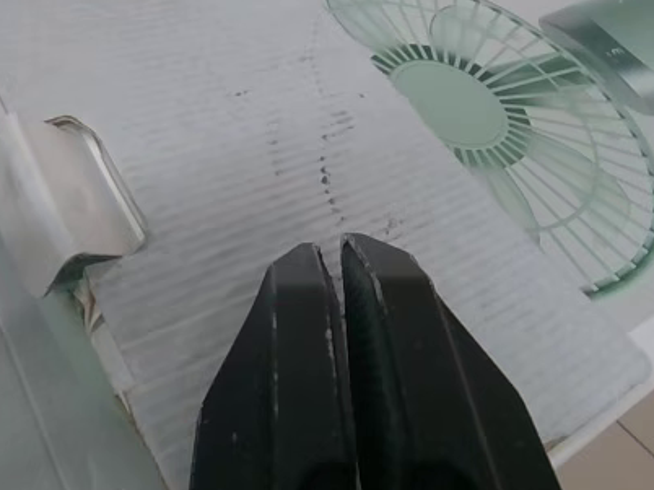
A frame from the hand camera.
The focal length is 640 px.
Question: How much is the distance from the spot at (142,113) to the spot at (20,153)? Use millimeters. A rough figure will do. Just the number.
Answer: 26

Question: Is the spot at (168,389) nearer than 51 millimetres to the camera or not? Return a boolean.
Answer: false

Question: What's the distance between the spot at (168,389) and the spot at (601,238)? Use millimeters. A rough figure will do. Just the number.
Answer: 94

